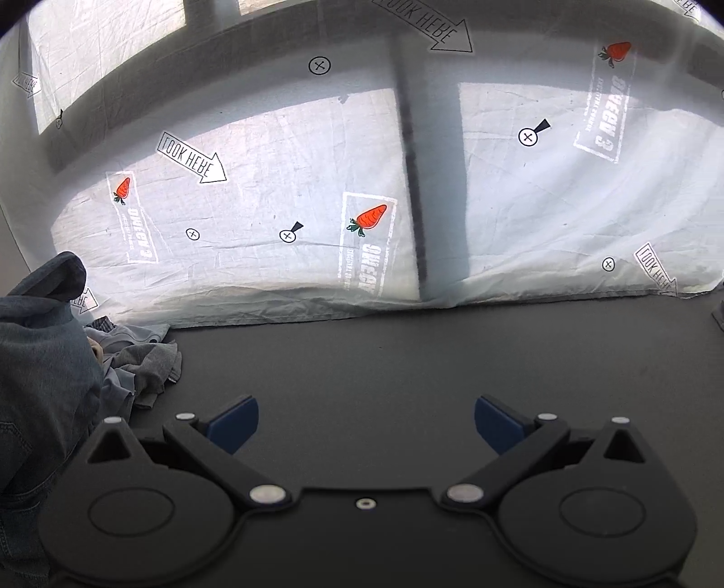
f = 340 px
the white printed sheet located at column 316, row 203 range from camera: 49.1 centimeters
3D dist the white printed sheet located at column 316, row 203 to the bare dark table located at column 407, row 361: 27.2 centimeters
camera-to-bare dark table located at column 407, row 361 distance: 47.6 centimeters
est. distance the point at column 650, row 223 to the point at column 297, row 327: 67.8 centimeters
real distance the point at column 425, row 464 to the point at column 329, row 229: 37.3 centimeters
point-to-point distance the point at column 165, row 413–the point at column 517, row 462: 54.3 centimeters
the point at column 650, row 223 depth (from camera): 43.3 centimeters
